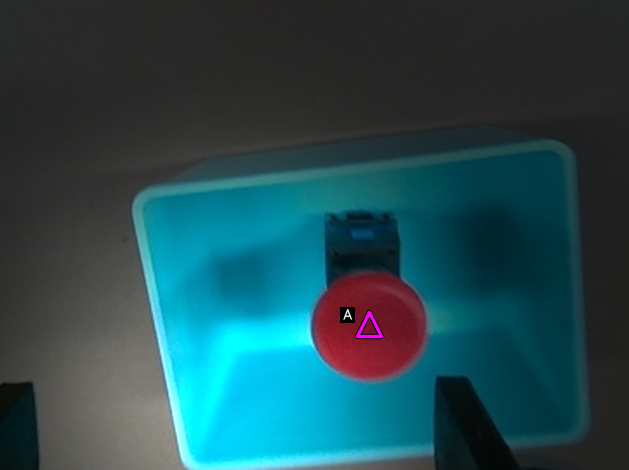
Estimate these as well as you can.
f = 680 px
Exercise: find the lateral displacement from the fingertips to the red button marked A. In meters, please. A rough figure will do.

Right 0.04m

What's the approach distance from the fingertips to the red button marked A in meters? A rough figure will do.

0.05m

